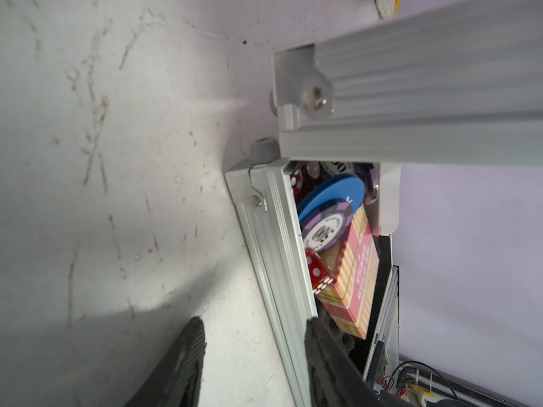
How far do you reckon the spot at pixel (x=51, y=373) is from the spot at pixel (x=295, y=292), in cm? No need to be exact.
approx. 9 cm
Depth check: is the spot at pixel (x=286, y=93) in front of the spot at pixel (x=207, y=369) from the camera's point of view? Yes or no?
yes
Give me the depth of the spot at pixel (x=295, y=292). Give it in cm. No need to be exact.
approx. 11 cm
